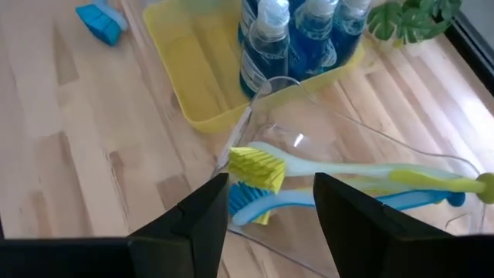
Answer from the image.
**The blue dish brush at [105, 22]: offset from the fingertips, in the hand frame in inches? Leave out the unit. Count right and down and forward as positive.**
-8.9, -3.5, 11.9

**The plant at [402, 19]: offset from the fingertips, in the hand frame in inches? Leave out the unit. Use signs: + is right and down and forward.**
8.1, -3.6, 11.8

